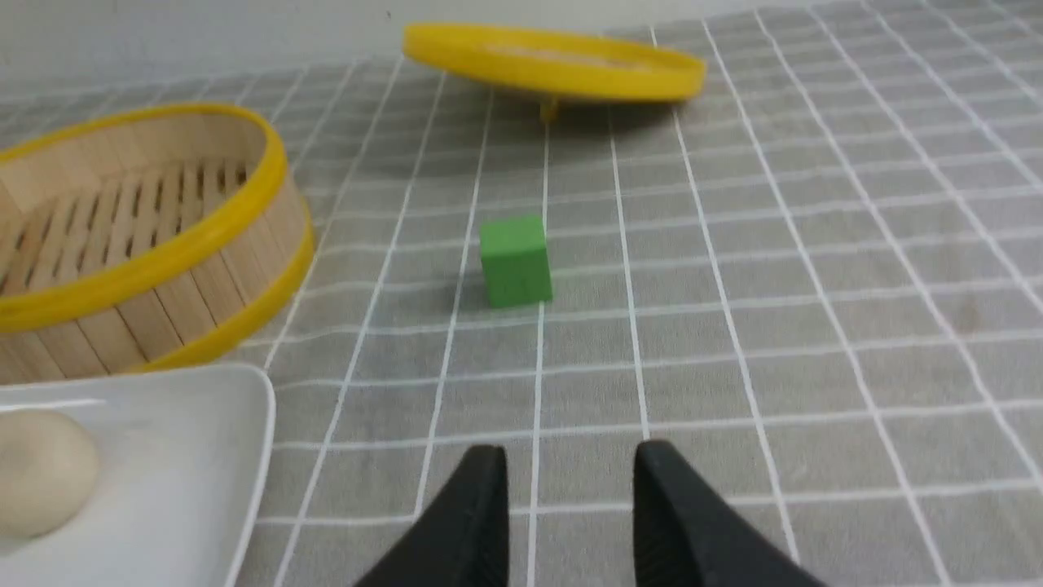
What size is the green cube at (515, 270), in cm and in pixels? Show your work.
Physical span ≈ 4.7 cm
Endpoints: (509, 219), (520, 304)
Apparent span = √((520 − 509)² + (304 − 219)²) = 86 px
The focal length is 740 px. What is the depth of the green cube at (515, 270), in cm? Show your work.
Distance = focal length × physical span / apparent span = 740 × 4.7 / 86 = 40.4 cm
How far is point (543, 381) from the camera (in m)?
0.350
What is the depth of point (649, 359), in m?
0.353
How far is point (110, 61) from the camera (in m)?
0.748
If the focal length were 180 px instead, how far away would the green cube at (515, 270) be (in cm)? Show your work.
Distance = focal length × physical span / apparent span = 180 × 4.7 / 86 = 9.8 cm
